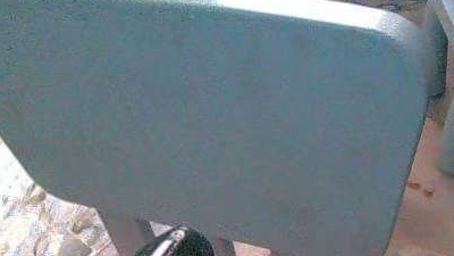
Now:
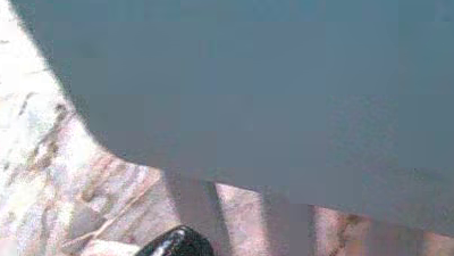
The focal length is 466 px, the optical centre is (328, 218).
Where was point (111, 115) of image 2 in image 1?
[48, 160]
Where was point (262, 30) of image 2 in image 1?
[147, 91]
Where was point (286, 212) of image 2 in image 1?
hidden
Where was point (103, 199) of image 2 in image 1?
[91, 231]
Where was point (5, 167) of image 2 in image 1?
[4, 202]
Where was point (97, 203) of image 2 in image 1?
[85, 234]
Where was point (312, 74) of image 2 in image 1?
[192, 127]
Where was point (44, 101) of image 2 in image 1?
hidden
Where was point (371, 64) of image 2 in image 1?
[234, 119]
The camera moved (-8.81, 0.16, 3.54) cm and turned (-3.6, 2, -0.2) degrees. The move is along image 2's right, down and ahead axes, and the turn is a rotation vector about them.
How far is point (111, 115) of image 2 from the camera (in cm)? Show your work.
Same point in image 1: (48, 160)
Lens distortion: small
With the camera's turn undone = (48, 160) rotated by (3.6, -2, 0.2) degrees = (23, 127)
Parallax in x = 23 - 111 = -88 px
Pixels from centre = 23 - 328 = -305 px
Depth = (focal length · move right - pixels from centre · move ahead) / parallax = (466 · (-8.81) - (-305) · 3.54) / (-88) = (-4105.46 - (-1079.7)) / (-88) = -3025.76 / (-88) = 34.4 cm
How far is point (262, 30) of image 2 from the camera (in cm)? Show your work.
Same point in image 1: (147, 91)
Lens distortion: small
With the camera's turn undone = (147, 91) rotated by (3.6, -2, 0.2) degrees = (125, 56)
Parallax in x = 125 - 262 = -137 px
Pixels from centre = 125 - 328 = -203 px
Depth = (focal length · move right - pixels from centre · move ahead) / parallax = (466 · (-8.81) - (-203) · 3.54) / (-137) = (-4105.46 - (-718.62)) / (-137) = -3386.84 / (-137) = 24.7 cm
